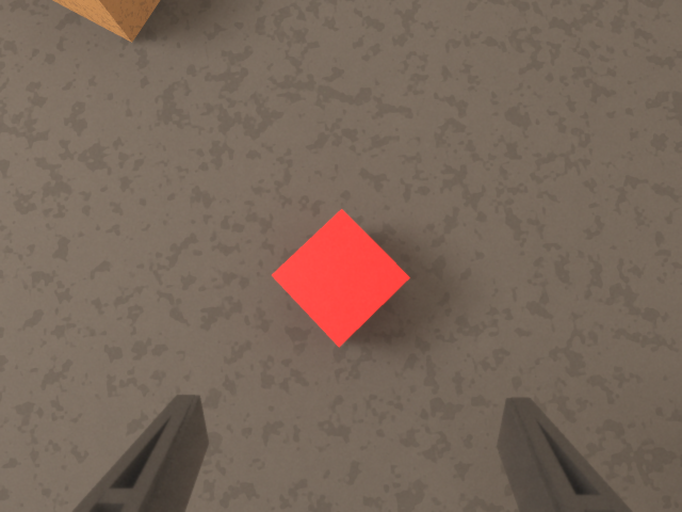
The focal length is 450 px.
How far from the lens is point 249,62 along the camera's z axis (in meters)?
0.236

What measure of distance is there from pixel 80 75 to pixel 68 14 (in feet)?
0.119

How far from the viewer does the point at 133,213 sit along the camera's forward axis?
0.740ft

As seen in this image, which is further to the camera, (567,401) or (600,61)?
(600,61)

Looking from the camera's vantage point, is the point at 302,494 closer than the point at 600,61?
Yes

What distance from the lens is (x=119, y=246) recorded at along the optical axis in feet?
0.733

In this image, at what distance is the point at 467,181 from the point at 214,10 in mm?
161

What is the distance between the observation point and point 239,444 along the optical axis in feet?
0.684

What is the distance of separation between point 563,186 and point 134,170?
0.214 meters

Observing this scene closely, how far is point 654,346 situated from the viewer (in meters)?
0.211

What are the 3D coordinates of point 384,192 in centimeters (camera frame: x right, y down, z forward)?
(2.1, -3.1, 22.4)

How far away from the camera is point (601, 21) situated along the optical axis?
0.771 feet

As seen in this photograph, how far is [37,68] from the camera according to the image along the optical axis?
23.8cm

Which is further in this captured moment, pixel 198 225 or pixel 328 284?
pixel 198 225

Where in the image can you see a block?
[340,277]

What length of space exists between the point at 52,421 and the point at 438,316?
0.616ft

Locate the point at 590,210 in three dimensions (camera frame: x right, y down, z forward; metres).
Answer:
(0.122, -0.022, 0.221)

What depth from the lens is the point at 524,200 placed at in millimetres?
222
